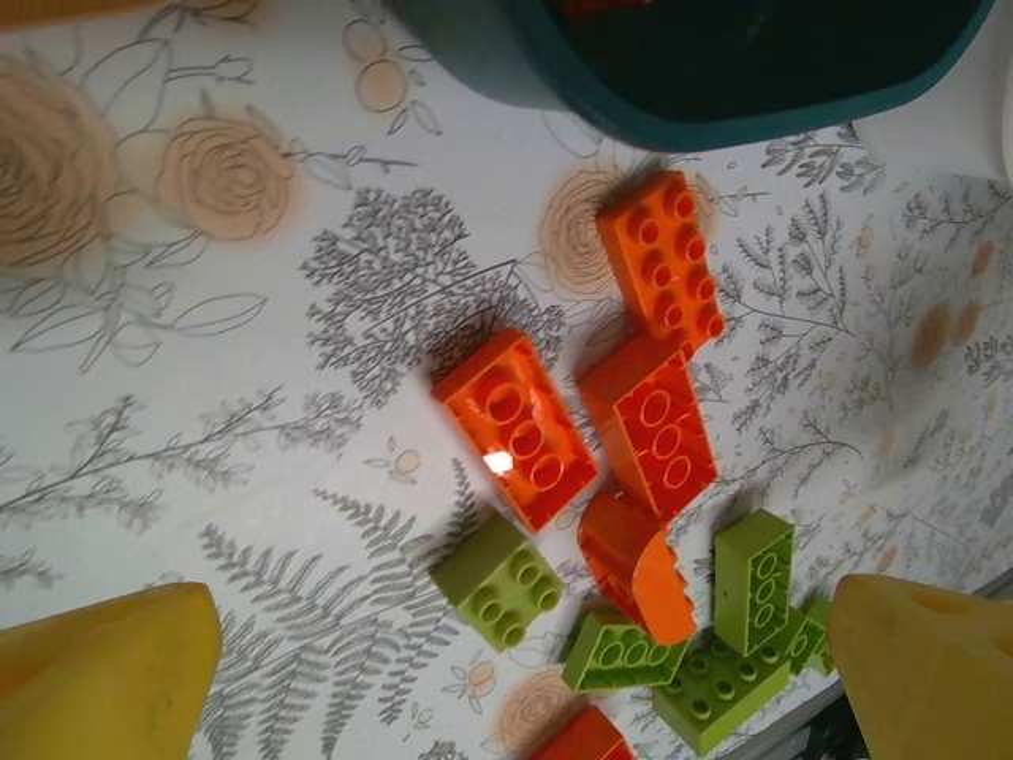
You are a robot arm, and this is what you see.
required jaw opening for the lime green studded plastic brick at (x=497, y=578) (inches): 1.2
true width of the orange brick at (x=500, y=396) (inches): 1.2
